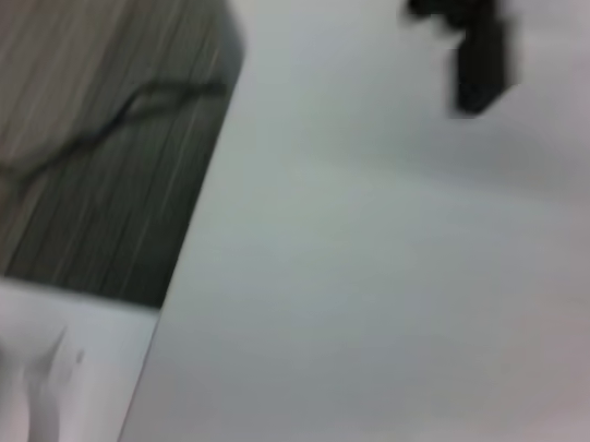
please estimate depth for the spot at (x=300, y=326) 282 millimetres
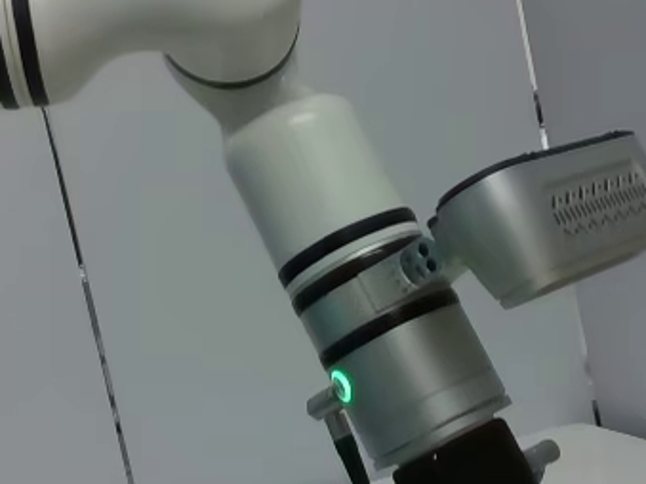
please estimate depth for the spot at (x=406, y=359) 422 millimetres
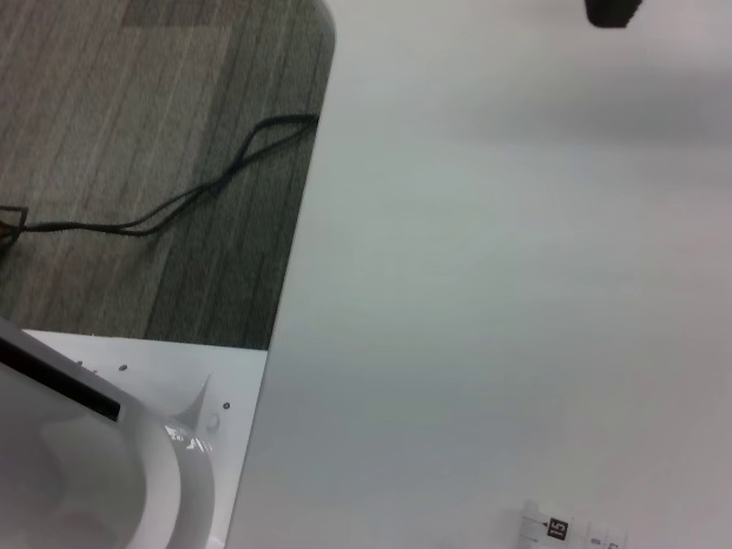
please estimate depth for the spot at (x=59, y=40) 1480 millimetres
